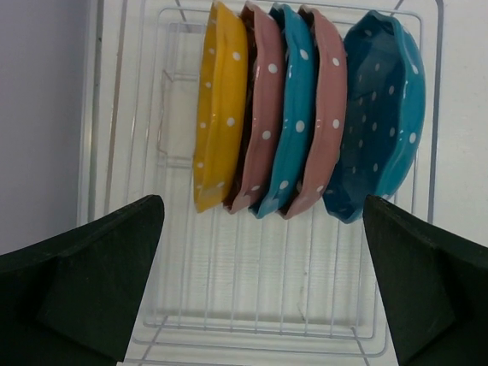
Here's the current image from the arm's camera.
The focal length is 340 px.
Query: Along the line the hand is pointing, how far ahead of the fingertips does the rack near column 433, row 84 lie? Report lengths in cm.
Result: 27cm.
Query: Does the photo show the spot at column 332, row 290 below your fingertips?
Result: Yes.
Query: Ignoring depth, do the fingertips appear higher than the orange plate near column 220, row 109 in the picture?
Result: No.
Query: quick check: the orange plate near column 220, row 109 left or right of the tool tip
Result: Left.
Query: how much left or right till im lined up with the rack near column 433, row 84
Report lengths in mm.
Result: Right by 208mm.
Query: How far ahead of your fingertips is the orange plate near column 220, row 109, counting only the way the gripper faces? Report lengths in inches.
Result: 3in.
